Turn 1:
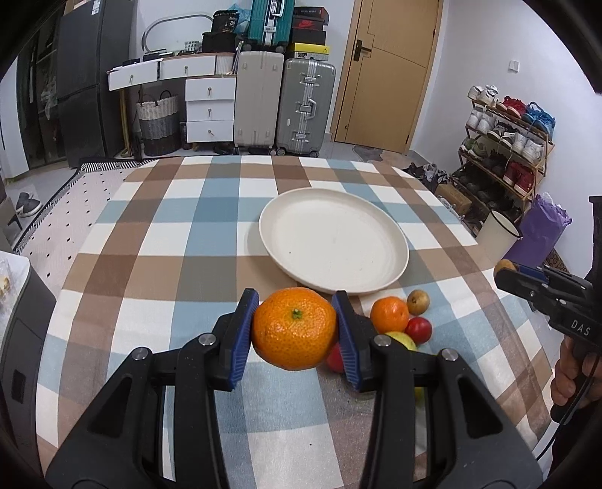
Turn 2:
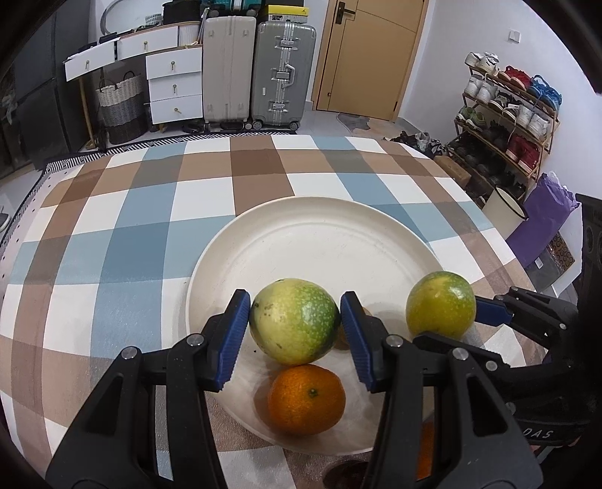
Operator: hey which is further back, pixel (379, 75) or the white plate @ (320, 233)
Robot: pixel (379, 75)
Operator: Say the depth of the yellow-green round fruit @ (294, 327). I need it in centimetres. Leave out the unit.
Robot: 11.4
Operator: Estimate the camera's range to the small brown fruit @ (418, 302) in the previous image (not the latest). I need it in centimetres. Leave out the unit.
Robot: 25.2
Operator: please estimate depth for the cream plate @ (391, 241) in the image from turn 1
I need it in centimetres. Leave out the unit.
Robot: 35.7
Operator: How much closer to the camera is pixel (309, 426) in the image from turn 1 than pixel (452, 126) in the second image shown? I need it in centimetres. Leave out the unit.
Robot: 167.1
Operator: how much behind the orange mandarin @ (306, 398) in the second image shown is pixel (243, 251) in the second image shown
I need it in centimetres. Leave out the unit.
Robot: 9.9
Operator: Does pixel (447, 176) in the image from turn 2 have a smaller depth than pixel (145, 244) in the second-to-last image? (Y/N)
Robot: N
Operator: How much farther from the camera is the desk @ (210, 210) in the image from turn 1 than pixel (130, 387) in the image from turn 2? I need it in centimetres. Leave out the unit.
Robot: 33.0
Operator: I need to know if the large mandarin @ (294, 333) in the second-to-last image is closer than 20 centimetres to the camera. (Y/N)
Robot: Y
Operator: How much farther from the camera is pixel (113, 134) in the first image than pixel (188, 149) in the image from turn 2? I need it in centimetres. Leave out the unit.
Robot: 134.8
